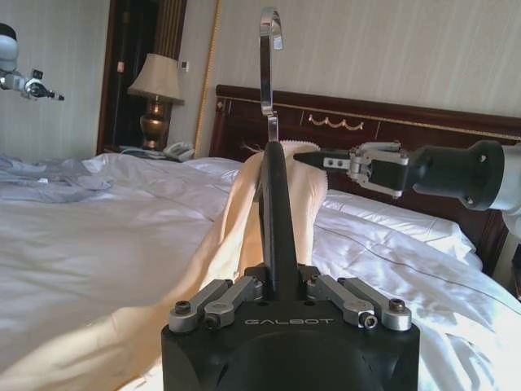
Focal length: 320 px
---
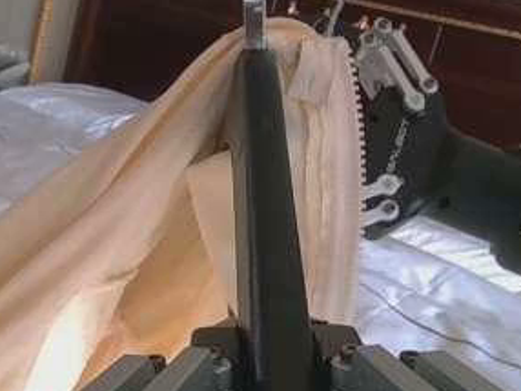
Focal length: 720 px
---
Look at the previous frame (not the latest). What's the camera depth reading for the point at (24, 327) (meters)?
0.43 m or so.
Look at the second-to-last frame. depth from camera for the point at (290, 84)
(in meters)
About 2.12 m from the camera.
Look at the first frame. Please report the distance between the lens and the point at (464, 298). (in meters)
Looks like 0.71 m.
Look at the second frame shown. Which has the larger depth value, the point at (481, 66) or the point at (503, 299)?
The point at (481, 66) sits farther back.
